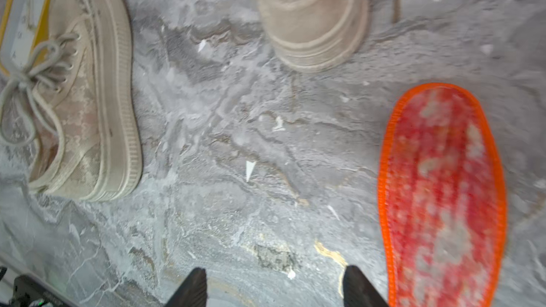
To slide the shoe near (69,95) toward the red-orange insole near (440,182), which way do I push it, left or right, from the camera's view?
Right.
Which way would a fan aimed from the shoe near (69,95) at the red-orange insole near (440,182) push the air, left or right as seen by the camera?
Right.
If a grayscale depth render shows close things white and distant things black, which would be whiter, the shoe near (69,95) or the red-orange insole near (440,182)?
The red-orange insole.
